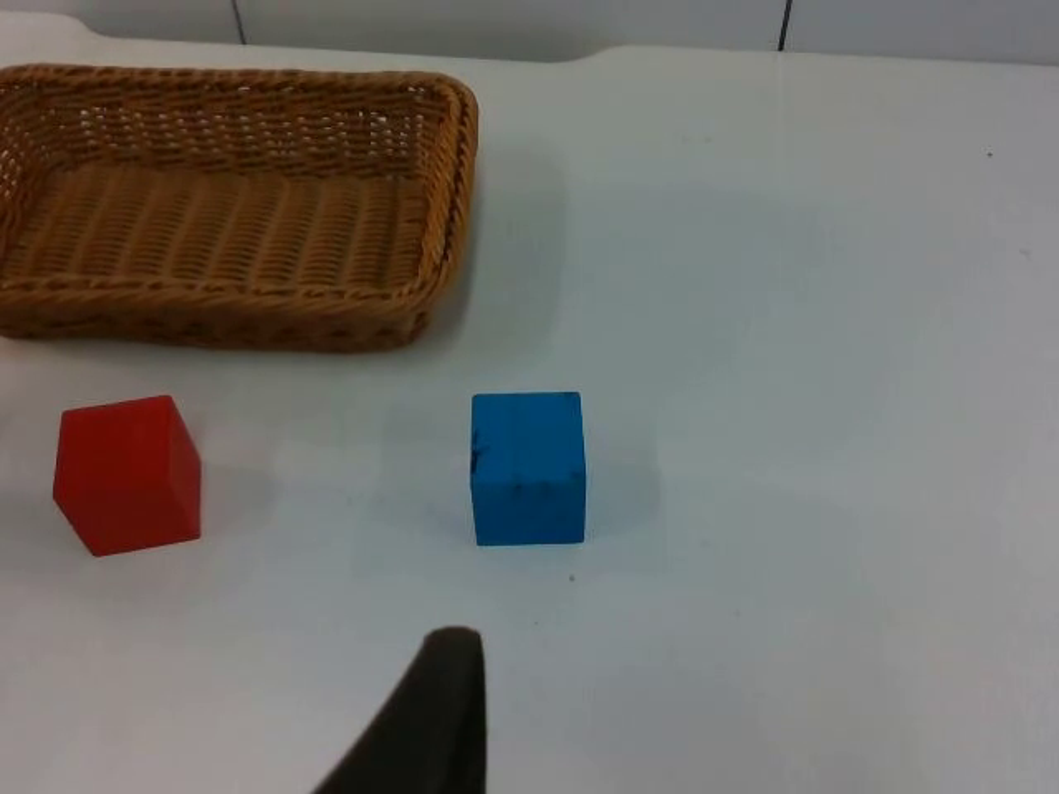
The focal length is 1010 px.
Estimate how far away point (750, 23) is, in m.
0.73
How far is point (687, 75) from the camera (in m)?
0.71
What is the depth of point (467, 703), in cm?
9.6
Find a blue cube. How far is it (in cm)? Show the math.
Location: (527, 468)
Opposite edges: (528, 392), (528, 545)
Apparent size = 545 - 392 = 153 px
True size: about 6.9 cm
Distance from the camera = focal length * true size / apparent size = 1010 * 6.9 / 153 = 45.5 cm
